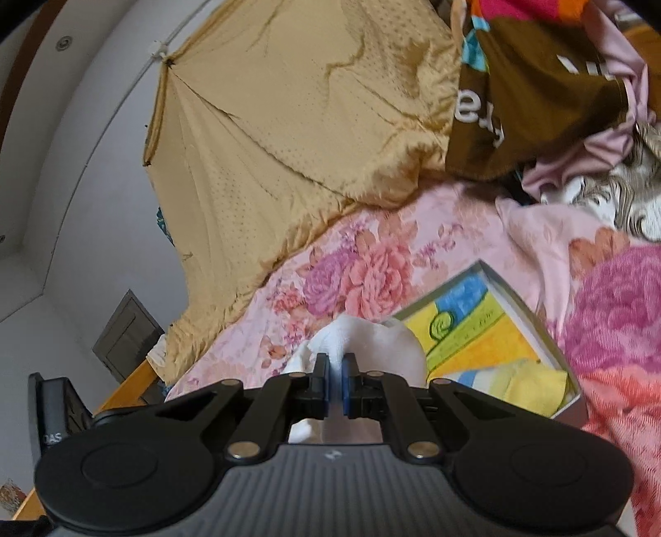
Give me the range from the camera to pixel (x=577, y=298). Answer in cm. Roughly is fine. 19 centimeters.
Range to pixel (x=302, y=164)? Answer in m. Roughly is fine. 0.74 meters.
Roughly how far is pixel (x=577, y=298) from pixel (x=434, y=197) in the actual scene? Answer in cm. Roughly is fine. 37 centimeters.
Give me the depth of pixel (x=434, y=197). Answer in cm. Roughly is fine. 52 centimeters.
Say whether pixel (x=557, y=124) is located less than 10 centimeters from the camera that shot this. No.
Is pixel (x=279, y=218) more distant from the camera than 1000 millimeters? No.
